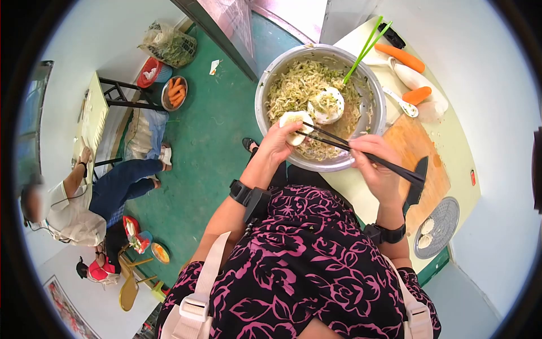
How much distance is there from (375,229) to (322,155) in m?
0.244

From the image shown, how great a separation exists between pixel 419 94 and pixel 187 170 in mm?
1518

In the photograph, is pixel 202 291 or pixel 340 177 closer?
pixel 202 291

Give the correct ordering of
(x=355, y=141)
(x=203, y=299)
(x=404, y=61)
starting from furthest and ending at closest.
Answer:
(x=404, y=61), (x=355, y=141), (x=203, y=299)

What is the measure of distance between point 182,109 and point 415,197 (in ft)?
5.245

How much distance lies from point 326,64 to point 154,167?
1370mm

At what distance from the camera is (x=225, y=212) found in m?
0.320

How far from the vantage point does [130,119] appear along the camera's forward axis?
1.127 m

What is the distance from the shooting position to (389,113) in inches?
17.85

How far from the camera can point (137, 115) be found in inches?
39.89

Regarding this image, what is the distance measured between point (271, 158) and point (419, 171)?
498 millimetres

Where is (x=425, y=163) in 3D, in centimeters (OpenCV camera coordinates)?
(49.2, -2.6, 44.7)

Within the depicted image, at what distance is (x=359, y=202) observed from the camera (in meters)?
0.502

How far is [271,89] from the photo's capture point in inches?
16.46

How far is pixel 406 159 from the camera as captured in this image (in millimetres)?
452

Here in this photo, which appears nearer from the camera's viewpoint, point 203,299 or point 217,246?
point 203,299

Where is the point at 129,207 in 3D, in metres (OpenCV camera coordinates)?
(-1.790, 0.427, 1.408)

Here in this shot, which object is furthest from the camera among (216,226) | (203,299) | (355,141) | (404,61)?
(404,61)

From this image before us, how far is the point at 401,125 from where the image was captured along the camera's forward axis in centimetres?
43.7

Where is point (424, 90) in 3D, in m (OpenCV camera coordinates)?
(0.399, -0.225, 0.323)

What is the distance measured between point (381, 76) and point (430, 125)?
0.254m

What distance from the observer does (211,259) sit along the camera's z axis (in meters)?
0.215

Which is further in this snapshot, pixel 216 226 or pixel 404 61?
pixel 404 61
